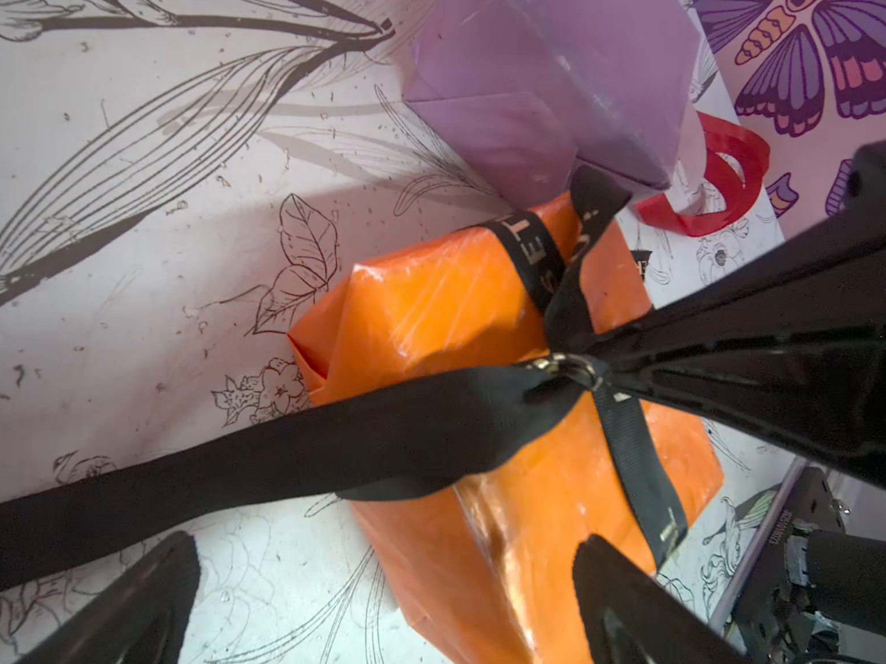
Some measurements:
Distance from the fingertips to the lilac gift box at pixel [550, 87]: 0.20 meters.
